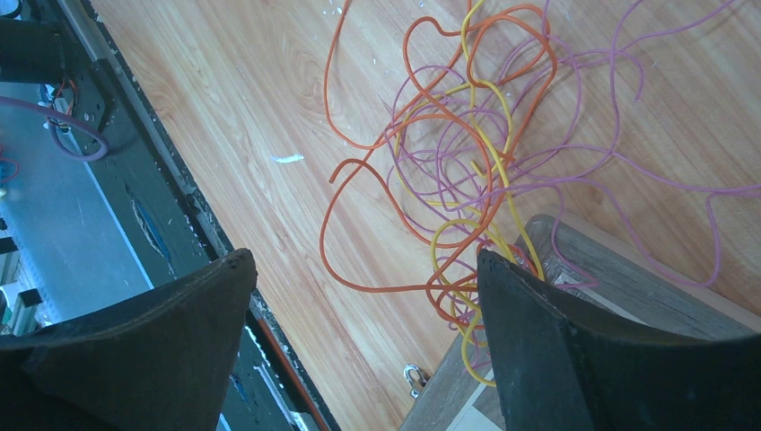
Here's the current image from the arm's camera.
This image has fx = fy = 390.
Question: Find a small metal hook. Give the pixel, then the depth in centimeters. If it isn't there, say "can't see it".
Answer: (415, 377), 26 cm

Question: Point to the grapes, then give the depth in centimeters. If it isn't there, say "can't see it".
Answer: can't see it

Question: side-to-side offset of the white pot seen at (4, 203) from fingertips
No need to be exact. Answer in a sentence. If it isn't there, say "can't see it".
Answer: can't see it

